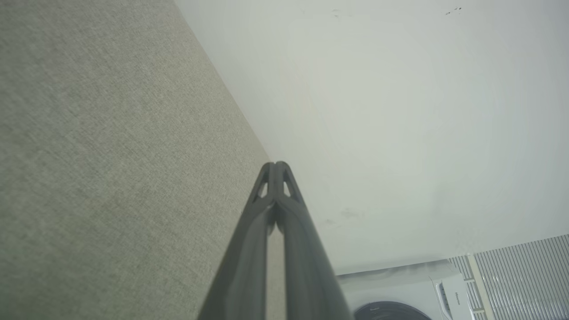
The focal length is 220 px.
In this image, which is closer: the white washing machine at pixel <400, 294> or the spot at <462, 106>?
Answer: spot at <462, 106>
between the spot at <393, 222> and the spot at <305, 58> which is further from camera
Answer: spot at <393, 222>
Is the spot at <158, 63> located more distant from the camera compared to the spot at <236, 47>? Answer yes or no.
Answer: No
Find out if the spot at <426, 276> is farther than 200 cm from the camera
Answer yes or no.
Answer: No
Tell me the distance between the camera and the spot at <468, 197>. Use cm.
Answer: 80.9
